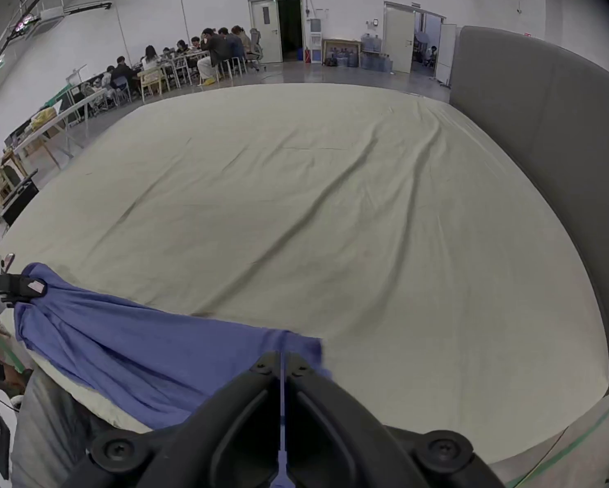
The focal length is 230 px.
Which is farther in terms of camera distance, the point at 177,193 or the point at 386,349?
the point at 177,193

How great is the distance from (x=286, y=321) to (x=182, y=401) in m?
0.153

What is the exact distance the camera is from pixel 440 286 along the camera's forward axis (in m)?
0.292

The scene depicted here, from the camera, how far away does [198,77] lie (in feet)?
13.040

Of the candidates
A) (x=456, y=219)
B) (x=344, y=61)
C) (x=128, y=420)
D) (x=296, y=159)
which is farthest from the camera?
(x=344, y=61)

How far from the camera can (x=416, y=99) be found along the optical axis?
0.967 metres

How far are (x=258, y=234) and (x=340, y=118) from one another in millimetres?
546

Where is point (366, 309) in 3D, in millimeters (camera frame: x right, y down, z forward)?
(77, 78, 272)

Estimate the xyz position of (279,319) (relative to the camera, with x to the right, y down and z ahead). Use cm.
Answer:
(-2.8, 8.8, 26.2)

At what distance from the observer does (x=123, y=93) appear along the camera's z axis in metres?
3.694

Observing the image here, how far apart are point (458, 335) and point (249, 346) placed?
0.853ft

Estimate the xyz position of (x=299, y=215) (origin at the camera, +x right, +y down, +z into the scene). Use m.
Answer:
(-0.008, -0.045, 0.374)

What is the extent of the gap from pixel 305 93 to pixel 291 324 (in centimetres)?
101.0

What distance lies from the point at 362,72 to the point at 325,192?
5807mm

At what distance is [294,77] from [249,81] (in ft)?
2.904

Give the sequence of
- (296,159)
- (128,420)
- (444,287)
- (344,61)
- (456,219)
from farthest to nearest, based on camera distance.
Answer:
1. (344,61)
2. (296,159)
3. (456,219)
4. (444,287)
5. (128,420)

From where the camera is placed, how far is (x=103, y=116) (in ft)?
12.376

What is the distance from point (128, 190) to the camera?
45.4cm

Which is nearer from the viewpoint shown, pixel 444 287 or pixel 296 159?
pixel 444 287

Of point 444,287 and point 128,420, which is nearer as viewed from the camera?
point 128,420

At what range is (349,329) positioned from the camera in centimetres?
25.6

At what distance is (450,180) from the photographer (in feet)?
1.537

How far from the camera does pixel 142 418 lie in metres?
0.167
